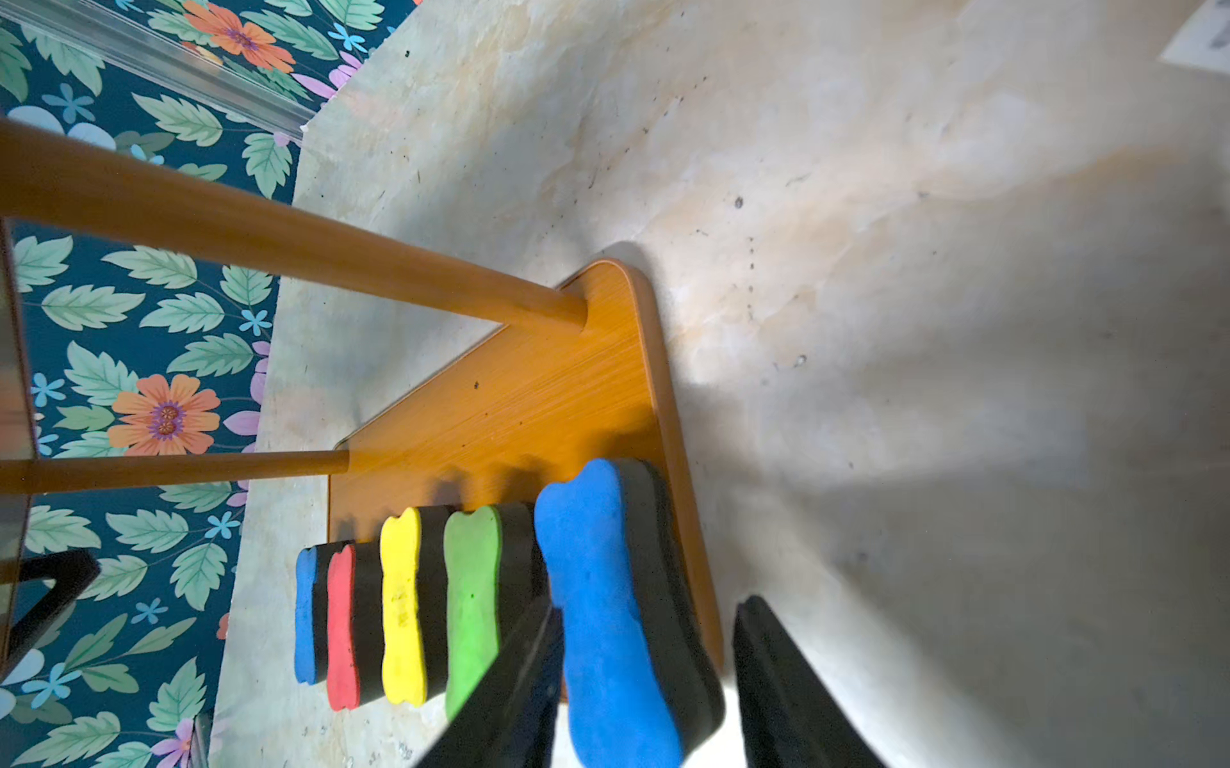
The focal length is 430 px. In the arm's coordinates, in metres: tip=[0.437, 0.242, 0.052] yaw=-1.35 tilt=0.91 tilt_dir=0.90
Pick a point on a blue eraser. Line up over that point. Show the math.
Blue eraser: pixel (605, 598)
Going straight down, the gripper lands at: (713, 587)
Error right in the image ≈ -0.014 m
Error up in the image ≈ 0.000 m
Image right, in the arm's axes = (cos(yaw), sin(yaw)) = (cos(-1.35), sin(-1.35)) = (0.219, -0.976)
Image up, in the arm's axes = (-sin(yaw), cos(yaw)) = (0.976, 0.219)
Move = error right × image right + error up × image up = -0.014 × (0.219, -0.976) + 0.000 × (0.976, 0.219) = (-0.003, 0.014) m
Target = tip + move = (0.437, 0.242) + (-0.003, 0.014) = (0.434, 0.256) m
Distance to move = √((-0.003)² + 0.014²) = 0.014 m
Lined up already (within 0.02 m)? 0.014 < 0.02, so yes
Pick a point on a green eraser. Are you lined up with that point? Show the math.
Green eraser: pixel (473, 598)
Going straight down, the gripper lands at: (713, 587)
Error right in the image ≈ -0.081 m
Error up in the image ≈ -0.012 m
Image right, in the arm's axes = (cos(yaw), sin(yaw)) = (cos(-1.35), sin(-1.35)) = (0.219, -0.976)
Image up, in the arm's axes = (-sin(yaw), cos(yaw)) = (0.976, 0.219)
Move = error right × image right + error up × image up = -0.081 × (0.219, -0.976) + (-0.012) × (0.976, 0.219) = (-0.029, 0.076) m
Target = tip + move = (0.437, 0.242) + (-0.029, 0.076) = (0.408, 0.318) m
Distance to move = √((-0.029)² + 0.076²) = 0.081 m
Lined up (within 0.02 m)? 0.081 ≥ 0.02, so no
